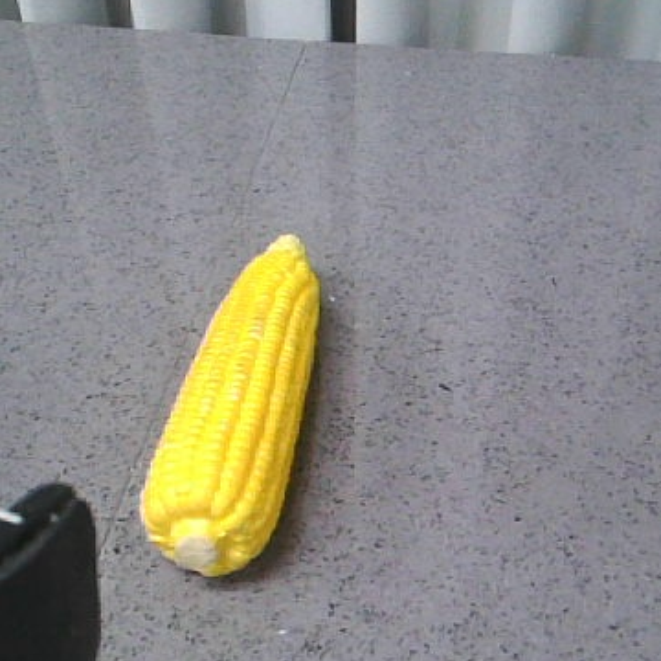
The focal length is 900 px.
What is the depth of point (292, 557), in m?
0.34
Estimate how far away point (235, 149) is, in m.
0.57
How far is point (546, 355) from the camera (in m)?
0.42
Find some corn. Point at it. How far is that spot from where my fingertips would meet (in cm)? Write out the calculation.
Where the fingertips would meet: pixel (397, 542), depth ~ 11.7 cm
Corn: pixel (241, 410), depth ~ 32.7 cm
Forward = object depth - fingertip depth = 32.7 - 11.7 = 21.0 cm
Right of the fingertips ~ -5.1 cm
Down from the fingertips ~ 1.0 cm
Distance = sqrt(forward**2 + right**2 + down**2) = sqrt(21.0**2 + (-5.1)**2 + 1.0**2) = 21.6 cm
